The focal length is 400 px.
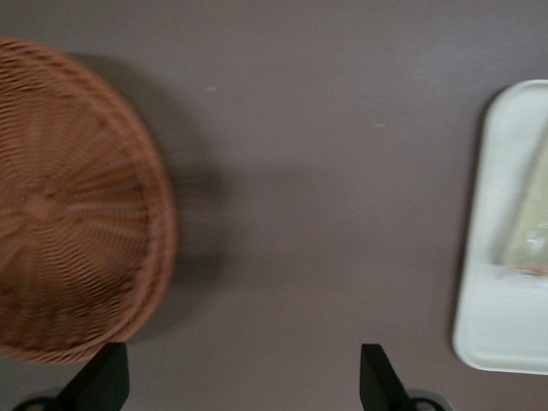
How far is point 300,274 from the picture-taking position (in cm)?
38.6

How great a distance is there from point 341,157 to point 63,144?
255mm

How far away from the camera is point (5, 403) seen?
0.46m

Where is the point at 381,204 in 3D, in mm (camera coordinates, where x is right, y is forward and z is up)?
(99, 363, 0)

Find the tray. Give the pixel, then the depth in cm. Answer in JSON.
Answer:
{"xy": [478, 309], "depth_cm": 37.0}

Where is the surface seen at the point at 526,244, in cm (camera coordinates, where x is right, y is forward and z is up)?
(22.7, 35.2, -3.6)

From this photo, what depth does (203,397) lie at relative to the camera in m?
0.43

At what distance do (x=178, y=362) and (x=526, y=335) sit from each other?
0.35 m

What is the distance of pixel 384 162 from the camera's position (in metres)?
0.35

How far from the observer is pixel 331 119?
1.154 ft

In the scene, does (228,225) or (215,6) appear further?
(228,225)

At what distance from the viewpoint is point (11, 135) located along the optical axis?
373 mm

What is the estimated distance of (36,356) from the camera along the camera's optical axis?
37.9cm

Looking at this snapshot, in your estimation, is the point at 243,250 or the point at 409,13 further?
the point at 243,250

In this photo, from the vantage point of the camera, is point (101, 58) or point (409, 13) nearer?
point (409, 13)

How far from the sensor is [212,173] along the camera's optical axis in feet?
1.23

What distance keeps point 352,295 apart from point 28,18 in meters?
0.39

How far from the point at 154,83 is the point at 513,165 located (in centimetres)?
32.4
